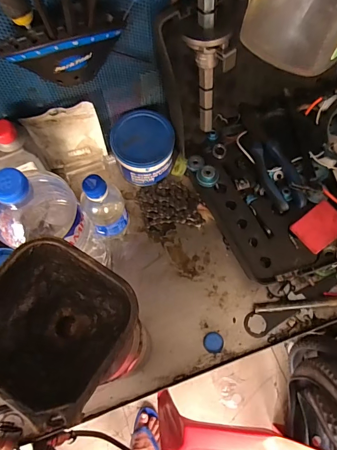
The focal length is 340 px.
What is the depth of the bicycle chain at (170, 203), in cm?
61.6
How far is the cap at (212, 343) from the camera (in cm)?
53.6
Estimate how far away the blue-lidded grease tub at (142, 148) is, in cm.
60.0
